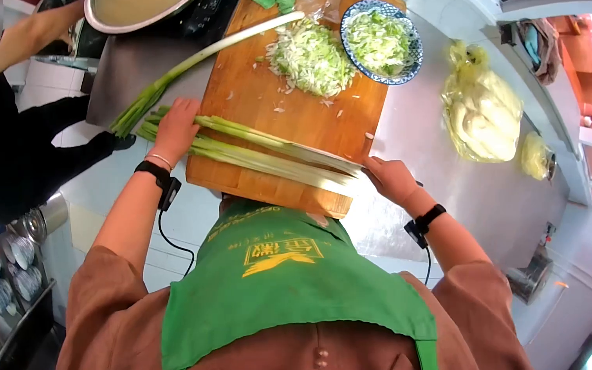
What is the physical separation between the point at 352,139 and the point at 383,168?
0.15m

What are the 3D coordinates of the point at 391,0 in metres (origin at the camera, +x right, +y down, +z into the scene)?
(0.267, -0.524, 0.492)

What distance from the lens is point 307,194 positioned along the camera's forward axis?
599 mm

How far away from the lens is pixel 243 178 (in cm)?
56.6

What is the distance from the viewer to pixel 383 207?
27.12 inches

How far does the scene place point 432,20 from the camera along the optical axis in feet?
1.74

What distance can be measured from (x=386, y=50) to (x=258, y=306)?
1.896 feet

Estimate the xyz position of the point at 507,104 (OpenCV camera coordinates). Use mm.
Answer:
(719, -277, 545)

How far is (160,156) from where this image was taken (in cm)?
38.2

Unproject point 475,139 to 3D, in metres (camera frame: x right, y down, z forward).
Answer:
(0.576, -0.146, 0.608)

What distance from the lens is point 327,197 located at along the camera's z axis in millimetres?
612

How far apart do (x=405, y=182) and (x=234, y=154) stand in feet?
1.22

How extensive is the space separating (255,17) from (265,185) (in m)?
0.42

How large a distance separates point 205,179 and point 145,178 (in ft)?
0.68

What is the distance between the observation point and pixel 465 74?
0.57 m

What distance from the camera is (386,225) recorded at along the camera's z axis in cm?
71.2

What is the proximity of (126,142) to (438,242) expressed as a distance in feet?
4.79

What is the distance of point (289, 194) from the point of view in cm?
59.4
